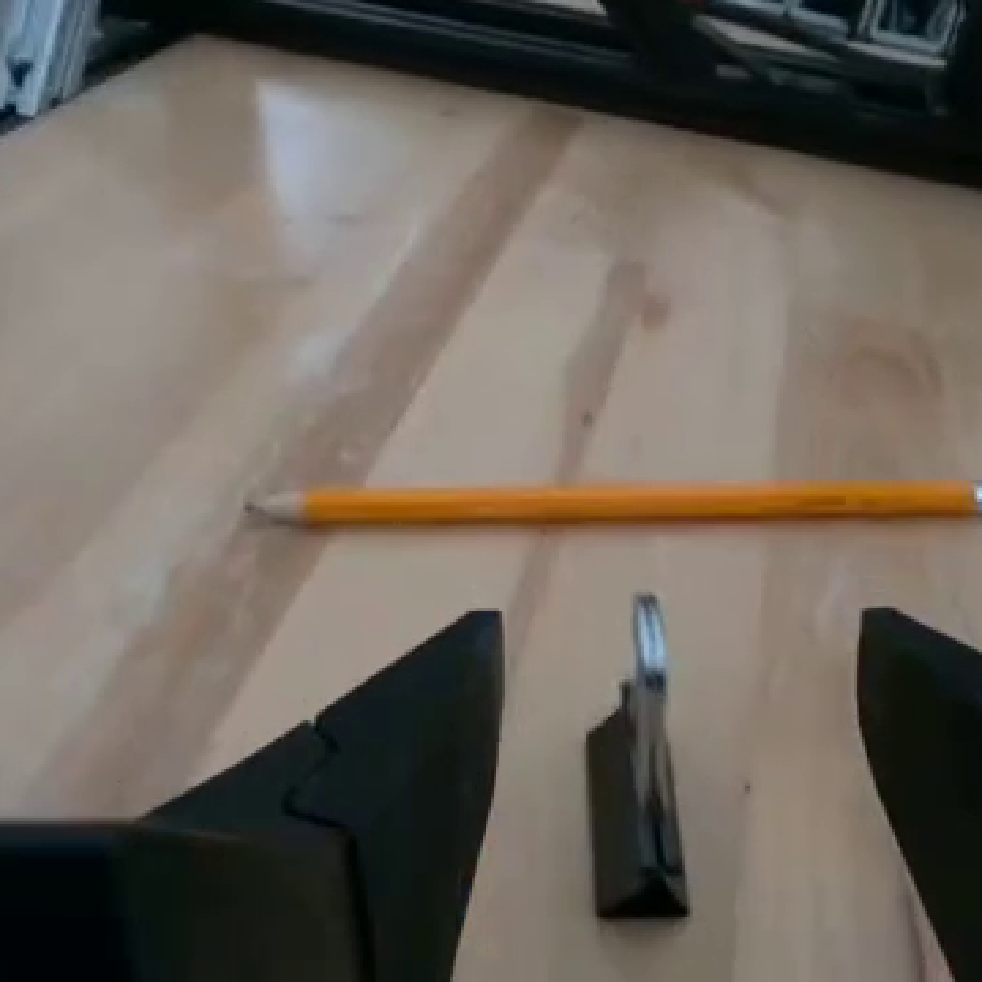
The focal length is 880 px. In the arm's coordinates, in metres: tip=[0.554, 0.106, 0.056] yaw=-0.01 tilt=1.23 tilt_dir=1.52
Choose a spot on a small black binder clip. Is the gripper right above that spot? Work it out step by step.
Small black binder clip: at (639, 778)
Where the gripper would land: (626, 835)
Offset right in the image ≈ 0.003 m
Offset up in the image ≈ 0.009 m
Image right, in the arm's axes = (cos(yaw), sin(yaw)) = (cos(-0.01), sin(-0.01)) = (1.000, -0.010)
Image up, in the arm's axes = (-sin(yaw), cos(yaw)) = (0.010, 1.000)
Move = offset right × image right + offset up × image up = 0.003 × (1.000, -0.010) + 0.009 × (0.010, 1.000) = (0.003, 0.009) m
New position = tip + move = (0.554, 0.106) + (0.003, 0.009) = (0.557, 0.115) m
Distance to move = √(0.003² + 0.009²) = 0.009 m
Lined up (within 0.02 m)? 0.009 < 0.02, so yes
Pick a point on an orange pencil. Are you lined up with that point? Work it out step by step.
Orange pencil: at (642, 503)
Where the gripper would land: (626, 835)
Offset right in the image ≈ 0.007 m
Offset up in the image ≈ 0.082 m
Image right, in the arm's axes = (cos(yaw), sin(yaw)) = (cos(-0.01), sin(-0.01)) = (1.000, -0.010)
Image up, in the arm's axes = (-sin(yaw), cos(yaw)) = (0.010, 1.000)
Move = offset right × image right + offset up × image up = 0.007 × (1.000, -0.010) + 0.082 × (0.010, 1.000) = (0.008, 0.082) m
New position = tip + move = (0.554, 0.106) + (0.008, 0.082) = (0.562, 0.188) m
Distance to move = √(0.008² + 0.082²) = 0.082 m
Lined up (within 0.02 m)? 0.082 ≥ 0.02, so no
